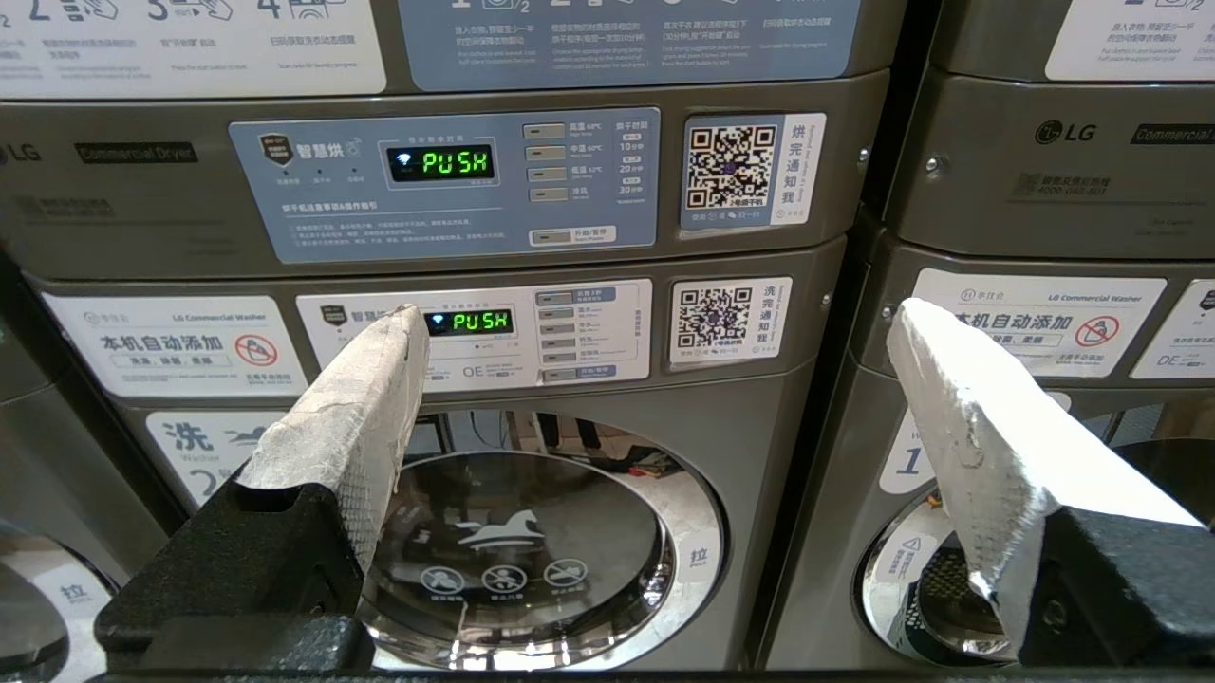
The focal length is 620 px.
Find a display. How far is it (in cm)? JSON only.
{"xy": [466, 159], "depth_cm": 41.1}
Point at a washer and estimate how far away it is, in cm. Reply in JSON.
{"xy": [879, 610], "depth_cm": 77.1}
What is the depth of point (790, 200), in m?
0.456
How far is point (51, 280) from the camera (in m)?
0.458
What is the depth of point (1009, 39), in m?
0.391
